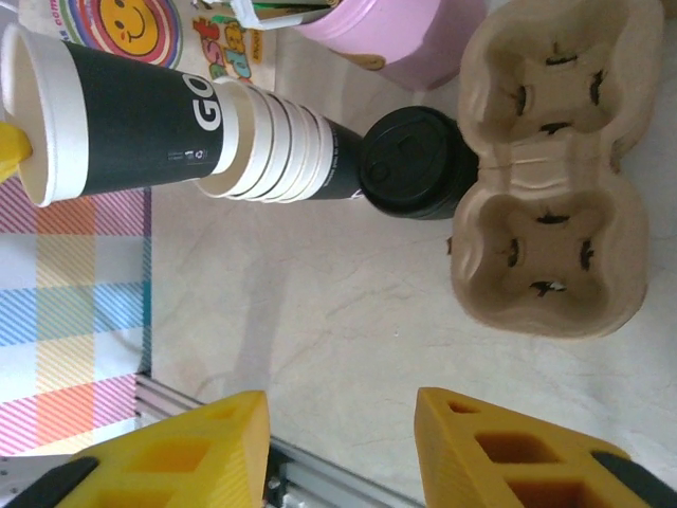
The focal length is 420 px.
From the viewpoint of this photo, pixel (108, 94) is 7.9 inches away.
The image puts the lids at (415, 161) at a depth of 12.4 inches.
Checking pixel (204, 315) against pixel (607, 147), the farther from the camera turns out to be pixel (204, 315).
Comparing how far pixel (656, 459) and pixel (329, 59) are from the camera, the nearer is pixel (656, 459).
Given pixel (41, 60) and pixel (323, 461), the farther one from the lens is pixel (323, 461).
